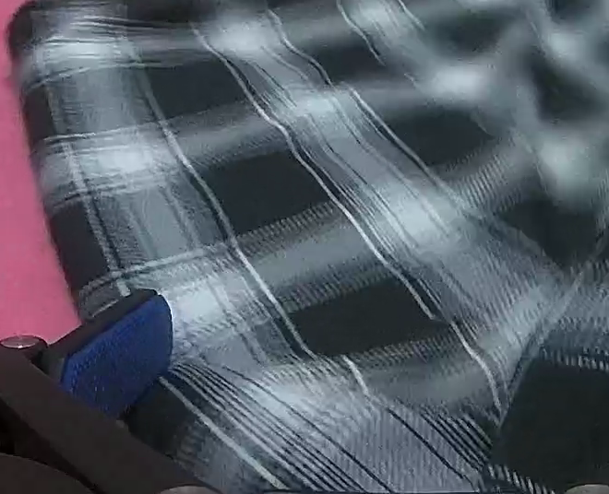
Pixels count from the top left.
(1) Give me the range from the camera to the plaid shirt at (352, 125). Use m. Digits only. Don't guess: give NOT_FOUND if it isn't shown.
Solution: 0.219
(2) Checking: how far is the surface at (145, 109) from the surface at (181, 407)? Use m. Digits only.
Solution: 0.115
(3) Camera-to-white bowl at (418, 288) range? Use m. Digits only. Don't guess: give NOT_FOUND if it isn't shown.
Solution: NOT_FOUND
